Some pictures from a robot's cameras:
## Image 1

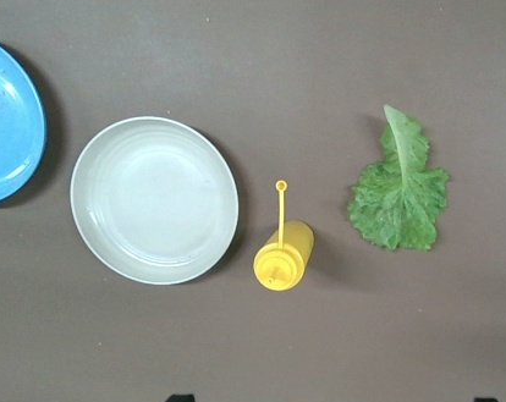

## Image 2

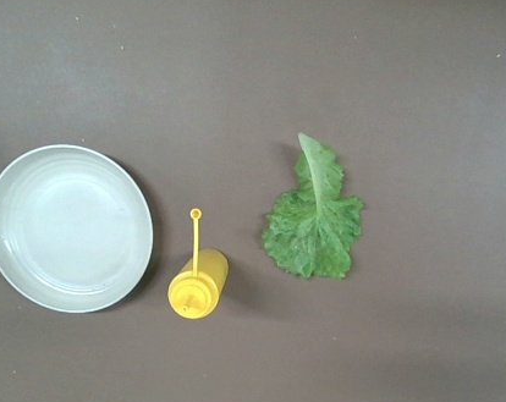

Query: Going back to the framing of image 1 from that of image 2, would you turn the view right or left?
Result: left
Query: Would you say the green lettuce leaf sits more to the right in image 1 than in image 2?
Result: yes
